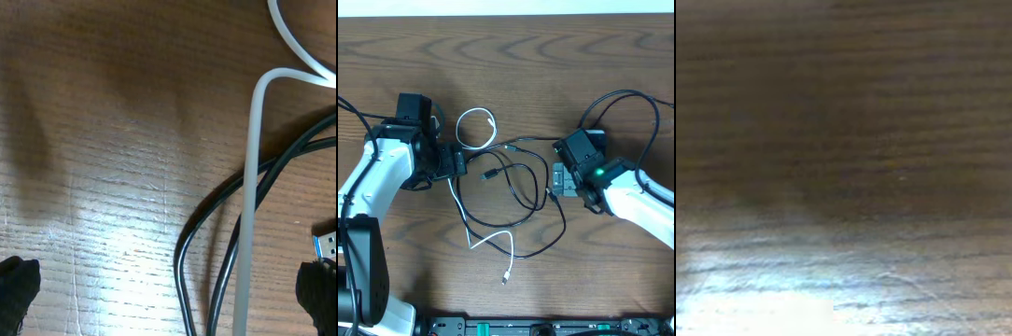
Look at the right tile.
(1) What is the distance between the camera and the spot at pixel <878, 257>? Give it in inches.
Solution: In this image, the depth of the spot at pixel <878, 257> is roughly 4.8 inches.
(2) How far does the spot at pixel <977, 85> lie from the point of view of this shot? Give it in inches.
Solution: The camera sees the spot at pixel <977, 85> at a depth of 4.6 inches.
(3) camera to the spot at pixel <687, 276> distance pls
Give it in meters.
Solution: The spot at pixel <687, 276> has a depth from the camera of 0.120 meters.
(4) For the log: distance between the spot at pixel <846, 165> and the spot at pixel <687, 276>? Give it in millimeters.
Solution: distance from the spot at pixel <846, 165> to the spot at pixel <687, 276> is roughly 47 millimeters
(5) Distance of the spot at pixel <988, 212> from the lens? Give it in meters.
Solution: The range from the camera to the spot at pixel <988, 212> is 0.122 meters.
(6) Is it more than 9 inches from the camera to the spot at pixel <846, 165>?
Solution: no
